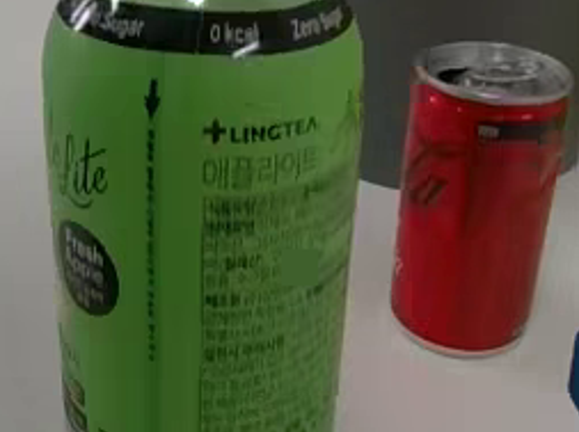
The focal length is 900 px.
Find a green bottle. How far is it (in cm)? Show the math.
Location: (207, 286)
Edge pixels: (51, 220), (353, 220)
Span in pixels = 353 − 51 = 302 px
Real span ≈ 5.9 cm
Depth = focal length × real span ÷ span in pixels = 900 × 5.9 ÷ 302 = 17.6 cm
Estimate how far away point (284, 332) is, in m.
0.174
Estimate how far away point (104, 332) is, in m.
0.173
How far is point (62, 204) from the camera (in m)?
0.170
